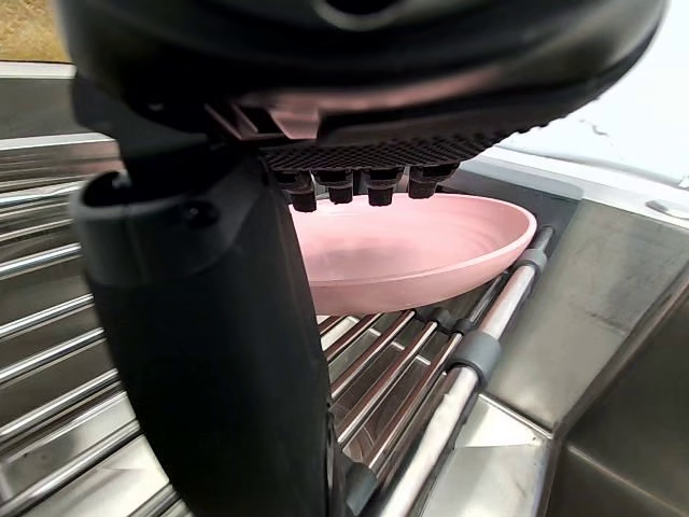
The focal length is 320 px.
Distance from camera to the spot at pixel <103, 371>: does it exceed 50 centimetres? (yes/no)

no

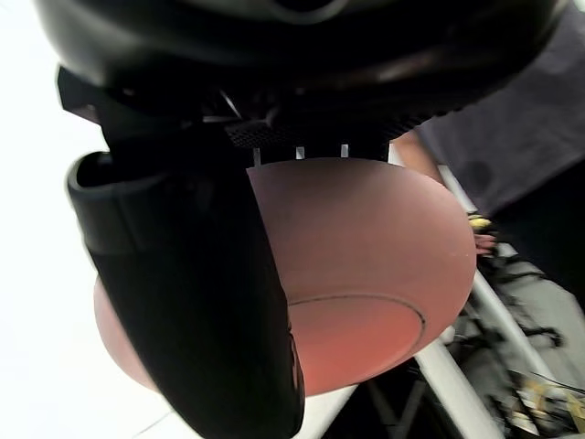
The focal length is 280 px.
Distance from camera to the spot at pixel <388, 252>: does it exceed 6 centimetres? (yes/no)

yes

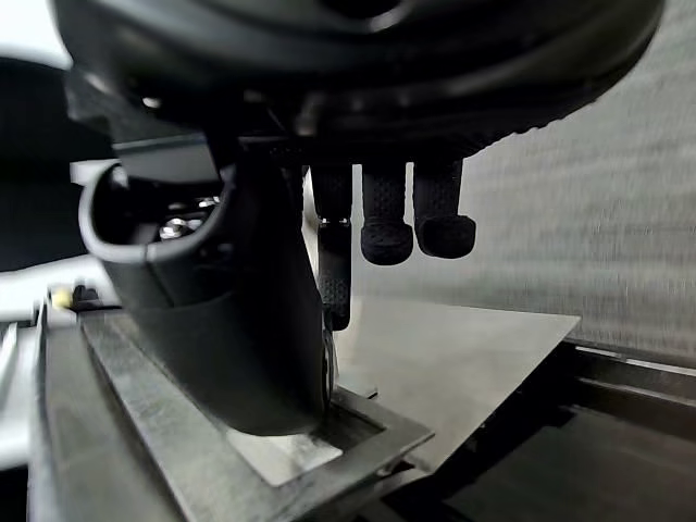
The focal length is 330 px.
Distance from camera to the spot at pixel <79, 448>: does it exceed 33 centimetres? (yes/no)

no

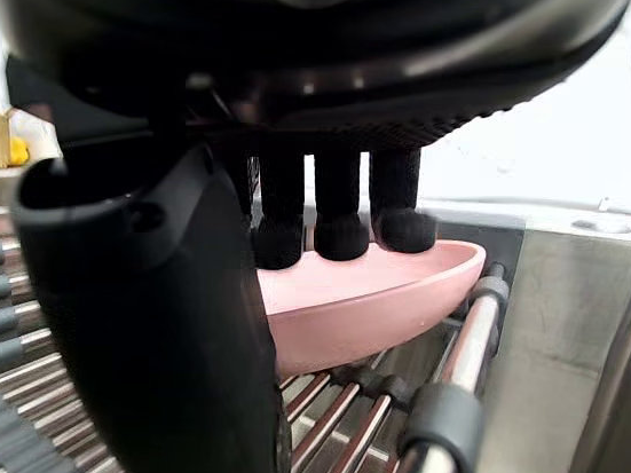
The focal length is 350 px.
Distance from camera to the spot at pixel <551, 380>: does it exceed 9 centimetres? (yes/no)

yes

